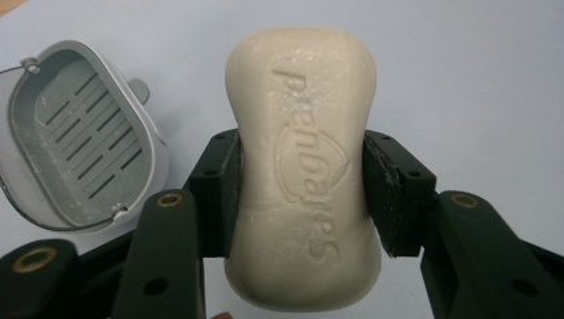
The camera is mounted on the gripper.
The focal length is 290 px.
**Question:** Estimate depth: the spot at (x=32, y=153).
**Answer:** 0.191 meters.

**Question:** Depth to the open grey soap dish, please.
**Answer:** 0.195 meters.

